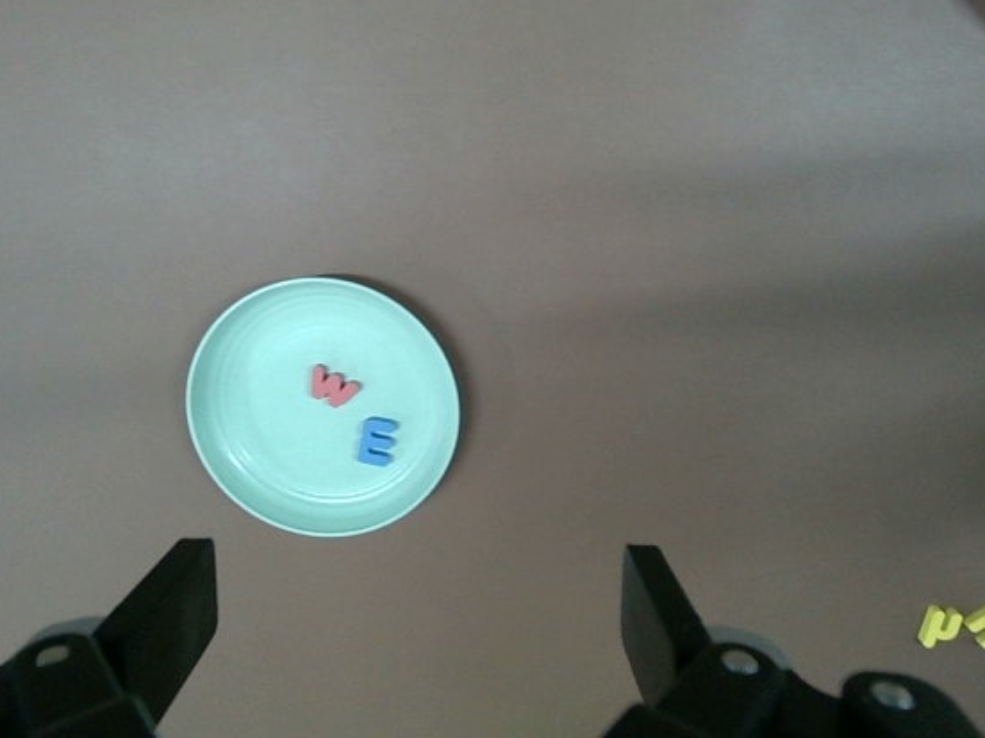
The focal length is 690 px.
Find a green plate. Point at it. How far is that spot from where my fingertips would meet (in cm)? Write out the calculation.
Where the fingertips would meet: at (420, 579), depth: about 16.4 cm
Green plate: at (322, 398), depth: about 51.9 cm
Ahead = object depth - fingertip depth = 51.9 - 16.4 = 35.5 cm
Right of the fingertips: about -9.6 cm
Down from the fingertips: about -0.2 cm
Distance = sqrt(ahead^2 + right^2 + down^2) = sqrt(35.5^2 + (-9.6)^2 + (-0.2)^2) = 36.8 cm
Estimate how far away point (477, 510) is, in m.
0.546
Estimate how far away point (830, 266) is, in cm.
49.8
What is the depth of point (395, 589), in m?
0.563
